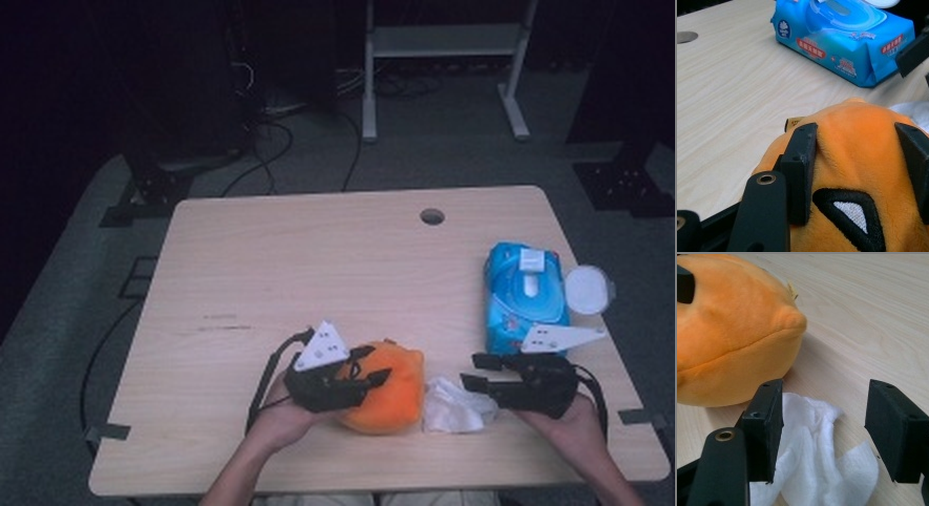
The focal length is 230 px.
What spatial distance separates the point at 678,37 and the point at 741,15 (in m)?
0.132

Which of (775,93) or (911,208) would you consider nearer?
(911,208)

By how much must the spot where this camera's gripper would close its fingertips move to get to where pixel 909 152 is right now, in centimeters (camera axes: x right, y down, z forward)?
(1.4, 0.3, -2.9)

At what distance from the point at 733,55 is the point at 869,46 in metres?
0.214

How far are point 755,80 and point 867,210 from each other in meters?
0.273

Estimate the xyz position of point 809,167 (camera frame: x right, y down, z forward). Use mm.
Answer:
(3, 14, 80)

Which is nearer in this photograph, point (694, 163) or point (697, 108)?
point (694, 163)

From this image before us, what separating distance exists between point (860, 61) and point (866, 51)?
0.014 metres

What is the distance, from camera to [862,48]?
27.0 centimetres

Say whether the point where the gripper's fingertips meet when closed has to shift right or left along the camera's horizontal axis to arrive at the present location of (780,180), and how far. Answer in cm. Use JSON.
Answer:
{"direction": "left", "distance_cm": 3.2}

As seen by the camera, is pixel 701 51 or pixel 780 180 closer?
pixel 780 180

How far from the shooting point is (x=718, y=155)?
9.19 inches

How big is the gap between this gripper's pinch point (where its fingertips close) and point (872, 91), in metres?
0.205

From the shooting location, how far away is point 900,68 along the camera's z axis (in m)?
0.204

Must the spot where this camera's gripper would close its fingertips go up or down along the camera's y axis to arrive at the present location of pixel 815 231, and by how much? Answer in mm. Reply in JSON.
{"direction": "down", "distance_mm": 29}

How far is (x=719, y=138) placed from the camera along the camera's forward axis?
250 millimetres

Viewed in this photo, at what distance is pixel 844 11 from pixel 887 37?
0.086 metres

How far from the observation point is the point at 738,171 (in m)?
0.219

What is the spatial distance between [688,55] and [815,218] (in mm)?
368

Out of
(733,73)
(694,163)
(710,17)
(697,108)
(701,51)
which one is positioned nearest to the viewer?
(694,163)

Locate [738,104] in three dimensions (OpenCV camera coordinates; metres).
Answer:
(-0.076, -0.026, 0.287)

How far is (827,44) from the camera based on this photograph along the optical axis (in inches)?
11.93

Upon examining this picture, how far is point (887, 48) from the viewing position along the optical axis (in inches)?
11.04

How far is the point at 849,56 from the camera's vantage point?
28.3cm

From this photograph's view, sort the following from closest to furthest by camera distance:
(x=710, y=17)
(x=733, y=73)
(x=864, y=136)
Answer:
(x=864, y=136)
(x=733, y=73)
(x=710, y=17)

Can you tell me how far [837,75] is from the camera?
1.050 feet

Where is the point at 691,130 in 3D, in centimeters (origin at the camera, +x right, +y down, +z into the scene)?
(-11.7, 0.5, 25.9)
